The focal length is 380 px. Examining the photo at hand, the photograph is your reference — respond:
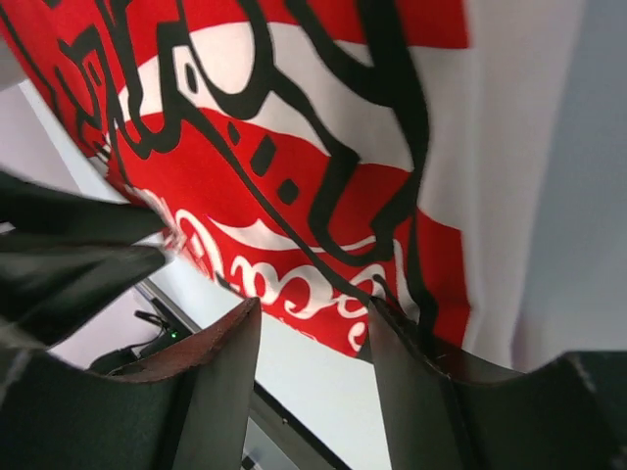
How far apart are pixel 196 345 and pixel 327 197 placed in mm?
57

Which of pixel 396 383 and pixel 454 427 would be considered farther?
pixel 396 383

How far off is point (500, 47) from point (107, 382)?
0.084m

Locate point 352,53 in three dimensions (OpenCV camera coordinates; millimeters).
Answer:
(8, -41, 85)

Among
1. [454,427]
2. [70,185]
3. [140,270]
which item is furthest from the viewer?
[70,185]

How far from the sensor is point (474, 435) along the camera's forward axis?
5.8 centimetres

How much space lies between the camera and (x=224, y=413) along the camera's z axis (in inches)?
3.90

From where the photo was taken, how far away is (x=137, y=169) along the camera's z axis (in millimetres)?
195

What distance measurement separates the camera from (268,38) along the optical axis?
3.75 inches

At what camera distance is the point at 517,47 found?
7.0cm

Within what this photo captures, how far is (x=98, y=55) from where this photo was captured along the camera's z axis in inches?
6.04

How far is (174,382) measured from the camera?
0.225 feet

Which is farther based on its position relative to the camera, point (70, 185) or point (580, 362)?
point (70, 185)

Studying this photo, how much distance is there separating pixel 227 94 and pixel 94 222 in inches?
5.85

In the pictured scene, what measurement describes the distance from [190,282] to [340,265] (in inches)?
12.29

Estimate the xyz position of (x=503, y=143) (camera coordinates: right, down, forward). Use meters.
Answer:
(0.040, -0.021, 0.083)

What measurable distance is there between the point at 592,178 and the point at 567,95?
0.061 ft

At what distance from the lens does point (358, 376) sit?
0.225m

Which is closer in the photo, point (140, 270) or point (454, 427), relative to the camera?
point (454, 427)

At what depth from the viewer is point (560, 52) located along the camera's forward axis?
0.224 ft

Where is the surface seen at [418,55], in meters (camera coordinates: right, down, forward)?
(0.021, -0.037, 0.078)

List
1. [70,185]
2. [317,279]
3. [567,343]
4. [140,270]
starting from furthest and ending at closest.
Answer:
[70,185] → [140,270] → [317,279] → [567,343]
